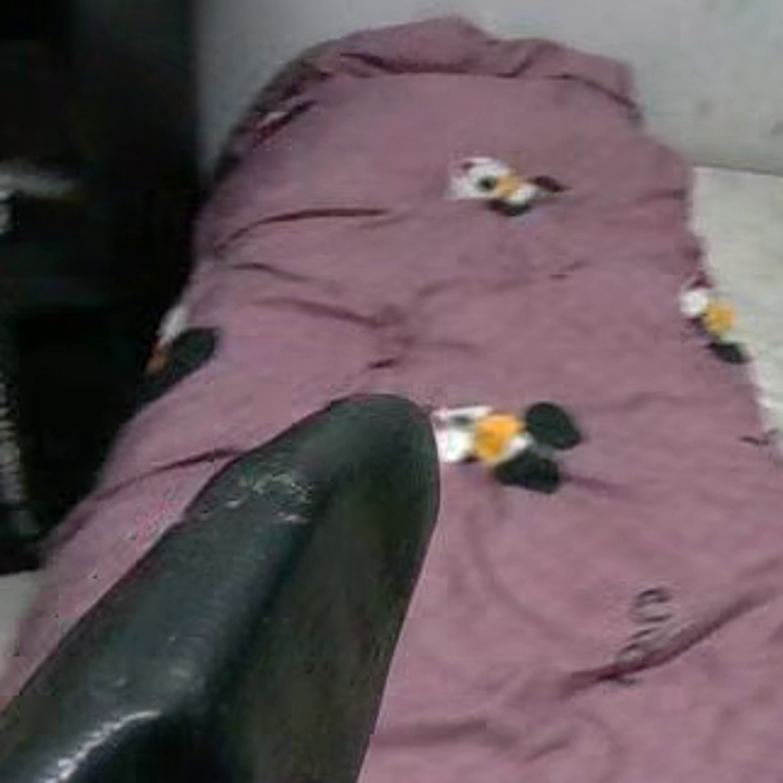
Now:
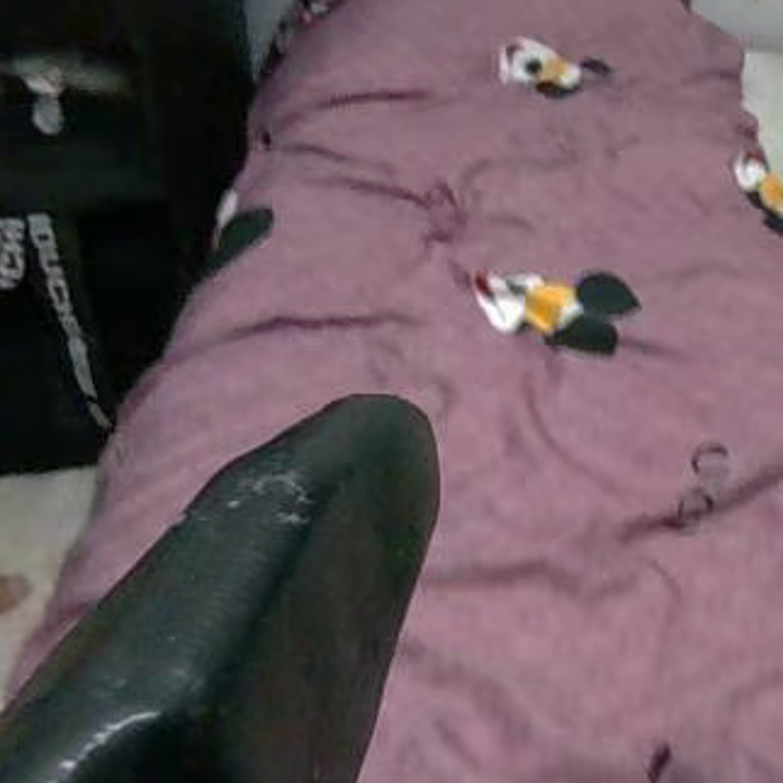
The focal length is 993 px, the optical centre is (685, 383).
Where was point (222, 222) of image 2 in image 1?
[167, 338]
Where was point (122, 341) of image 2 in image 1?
[54, 447]
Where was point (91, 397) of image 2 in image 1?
[17, 504]
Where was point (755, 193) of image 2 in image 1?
[700, 319]
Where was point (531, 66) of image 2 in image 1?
[484, 184]
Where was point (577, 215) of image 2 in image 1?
[525, 341]
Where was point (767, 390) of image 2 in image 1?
[708, 530]
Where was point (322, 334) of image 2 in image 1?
hidden
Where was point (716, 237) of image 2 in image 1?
[661, 365]
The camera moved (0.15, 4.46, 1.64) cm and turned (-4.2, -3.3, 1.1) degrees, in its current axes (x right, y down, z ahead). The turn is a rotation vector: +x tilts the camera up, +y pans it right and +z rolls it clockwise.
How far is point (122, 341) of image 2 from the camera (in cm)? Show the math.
Same point in image 1: (54, 447)
Lens distortion: small
With the camera's turn undone = (54, 447) rotated by (4.2, 3.3, -1.1) degrees = (134, 384)
Shift in y = 384 - 341 = 43 px
Pixels from centre = 384 - 383 = 1 px
Depth = (focal length * move down - pixels from centre * move ahead) / shift = (993 * 4.46 - 1 * 1.64) / 43 = (4428.78 - 1.64) / 43 = 4427.14 / 43 = 103.0 cm
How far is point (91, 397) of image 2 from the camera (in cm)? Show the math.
Same point in image 1: (17, 504)
Lens distortion: small
With the camera's turn undone = (17, 504) rotated by (4.2, 3.3, -1.1) degrees = (103, 439)
Shift in y = 439 - 397 = 42 px
Pixels from centre = 439 - 383 = 56 px
Depth = (focal length * move down - pixels from centre * move ahead) / shift = (993 * 4.46 - 56 * 1.64) / 42 = (4428.78 - 91.84) / 42 = 4336.94 / 42 = 103.3 cm
